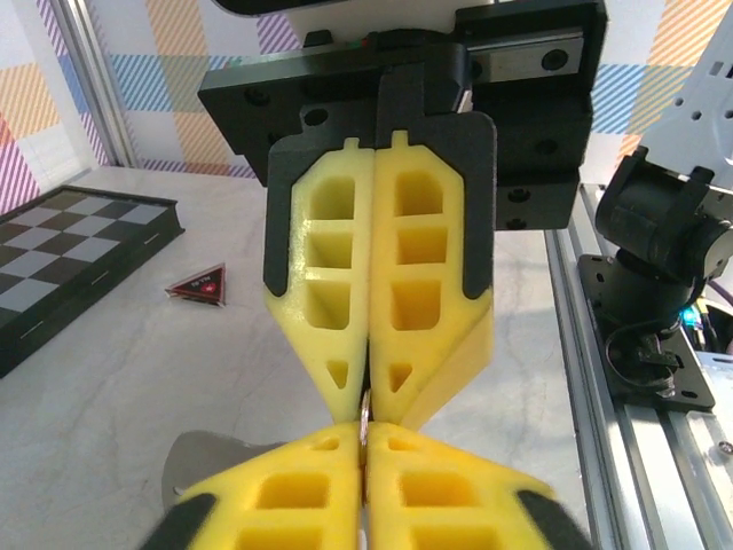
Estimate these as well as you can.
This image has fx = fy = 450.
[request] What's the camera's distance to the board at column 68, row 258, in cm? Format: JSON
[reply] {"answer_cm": 44.7}
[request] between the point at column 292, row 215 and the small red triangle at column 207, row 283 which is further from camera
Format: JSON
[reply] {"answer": "small red triangle at column 207, row 283"}
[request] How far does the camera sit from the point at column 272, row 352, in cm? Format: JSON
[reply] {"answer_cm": 39.2}
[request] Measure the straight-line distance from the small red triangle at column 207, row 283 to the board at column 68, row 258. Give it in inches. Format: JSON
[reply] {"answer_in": 5.5}
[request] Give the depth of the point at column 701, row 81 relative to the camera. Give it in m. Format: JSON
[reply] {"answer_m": 0.296}
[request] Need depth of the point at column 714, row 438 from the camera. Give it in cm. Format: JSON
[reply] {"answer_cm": 31.3}
